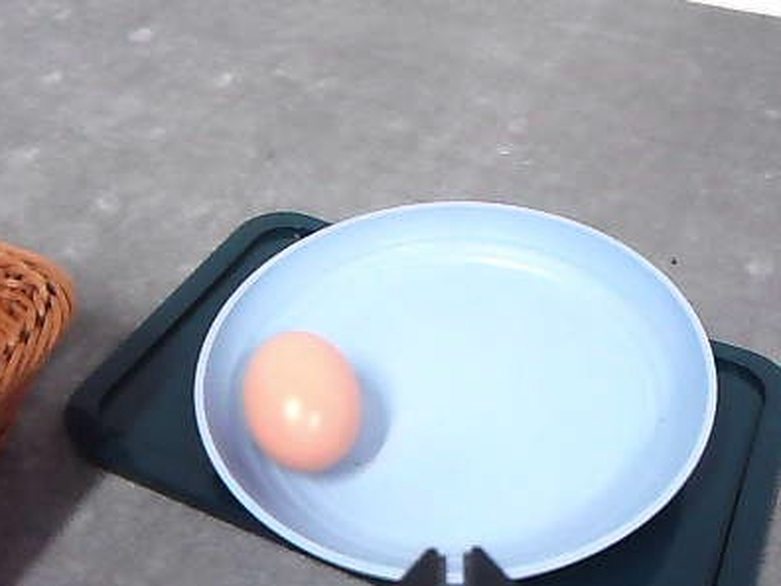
Question: closer to camera: the egg or the blue plate?
Answer: The egg.

Question: In the actual world, the egg at column 300, row 399 is how far from the flat black tray at column 710, row 559?
Answer: 0.158 m.

Question: i wonder if the egg is wider than 0.078 m
Answer: No.

